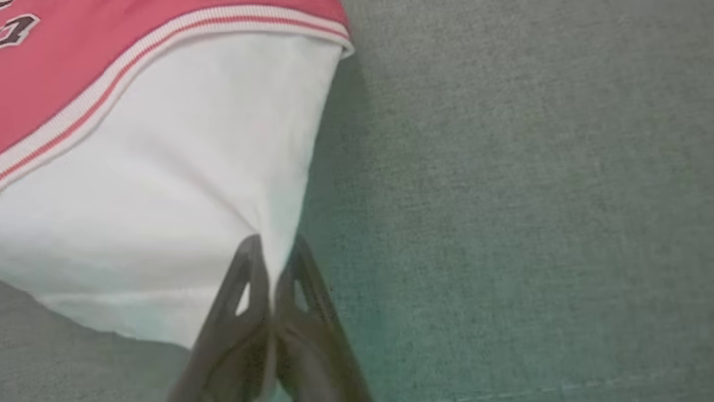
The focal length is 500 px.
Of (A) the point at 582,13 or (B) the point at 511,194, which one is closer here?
(B) the point at 511,194

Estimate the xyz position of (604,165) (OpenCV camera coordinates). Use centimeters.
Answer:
(7.9, -1.2, 17.8)

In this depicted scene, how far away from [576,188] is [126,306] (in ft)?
0.494

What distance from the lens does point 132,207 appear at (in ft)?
0.471

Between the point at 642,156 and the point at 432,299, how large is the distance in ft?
0.269

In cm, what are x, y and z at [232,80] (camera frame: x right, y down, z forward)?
(-4.1, -4.0, 16.1)

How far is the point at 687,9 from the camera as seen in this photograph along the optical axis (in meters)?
0.196

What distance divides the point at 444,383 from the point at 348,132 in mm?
93

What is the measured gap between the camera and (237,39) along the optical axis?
17.2 centimetres

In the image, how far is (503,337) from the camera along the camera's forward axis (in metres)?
0.165

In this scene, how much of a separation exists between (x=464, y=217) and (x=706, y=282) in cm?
7.1

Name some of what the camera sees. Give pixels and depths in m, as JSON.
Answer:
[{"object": "white sleeve", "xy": [166, 190], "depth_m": 0.144}]

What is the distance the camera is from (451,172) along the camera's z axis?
18.2 cm

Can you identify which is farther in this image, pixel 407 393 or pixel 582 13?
pixel 582 13

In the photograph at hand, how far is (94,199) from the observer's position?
14.7 cm

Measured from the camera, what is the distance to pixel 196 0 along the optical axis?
18.3 cm

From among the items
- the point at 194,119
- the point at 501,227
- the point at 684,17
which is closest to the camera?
the point at 194,119

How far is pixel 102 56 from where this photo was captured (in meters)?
0.182
